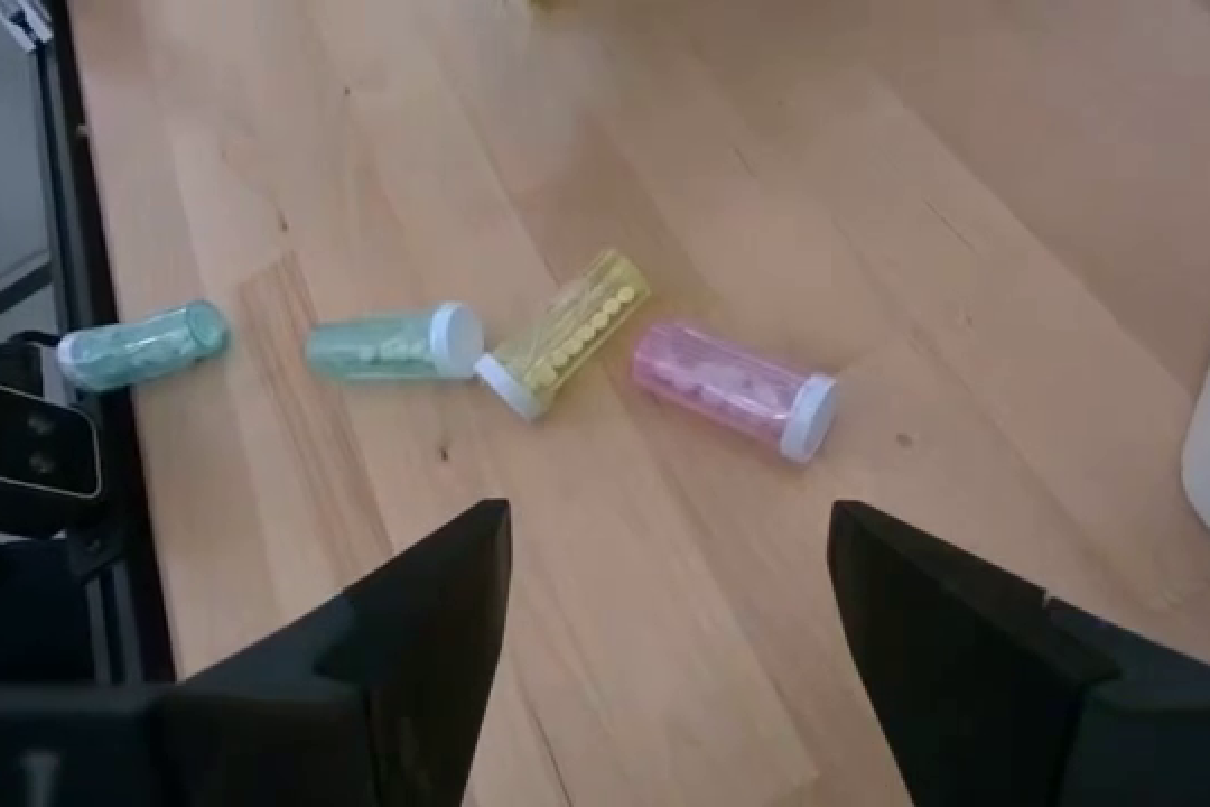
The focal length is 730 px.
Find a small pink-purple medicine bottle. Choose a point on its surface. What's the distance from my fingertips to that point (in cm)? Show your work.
Where the fingertips would meet: at (686, 529), depth ~ 10.9 cm
Small pink-purple medicine bottle: at (774, 400), depth ~ 21.4 cm
Ahead = object depth - fingertip depth = 21.4 - 10.9 = 10.5 cm
Right of the fingertips ~ 3.6 cm
Down from the fingertips ~ -2.0 cm
Total distance = sqrt(ahead**2 + right**2 + down**2) = sqrt(10.5**2 + 3.6**2 + (-2.0)**2) = 11.3 cm
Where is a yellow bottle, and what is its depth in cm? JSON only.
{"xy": [534, 359], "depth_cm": 24.4}
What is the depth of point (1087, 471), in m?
0.203
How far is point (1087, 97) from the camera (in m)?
0.243
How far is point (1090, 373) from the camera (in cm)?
21.2
